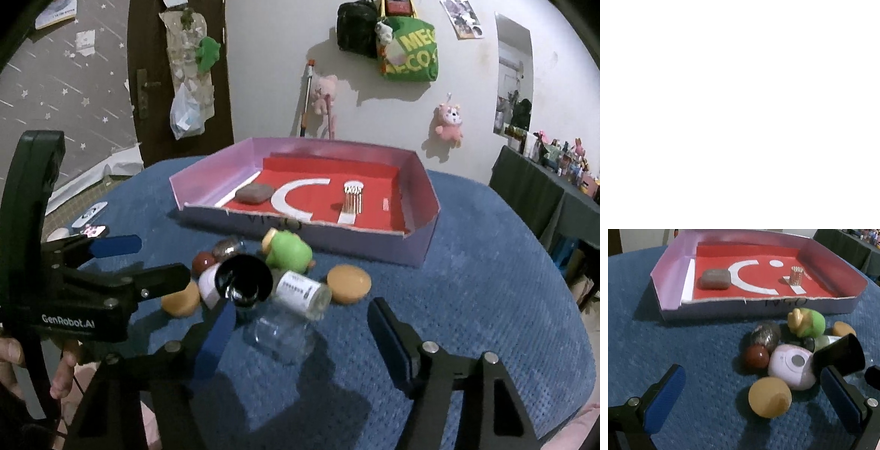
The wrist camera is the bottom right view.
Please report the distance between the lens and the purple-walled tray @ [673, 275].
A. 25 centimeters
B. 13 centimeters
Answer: A
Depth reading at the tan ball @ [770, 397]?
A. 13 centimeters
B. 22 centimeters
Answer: A
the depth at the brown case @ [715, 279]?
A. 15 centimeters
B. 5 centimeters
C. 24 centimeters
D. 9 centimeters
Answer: C
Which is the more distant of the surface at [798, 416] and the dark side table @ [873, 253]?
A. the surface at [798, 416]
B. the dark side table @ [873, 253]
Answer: B
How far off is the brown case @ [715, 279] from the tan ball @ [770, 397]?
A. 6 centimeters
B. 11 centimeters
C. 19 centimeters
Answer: C
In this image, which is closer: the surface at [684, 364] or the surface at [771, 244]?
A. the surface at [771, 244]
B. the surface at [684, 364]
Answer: B
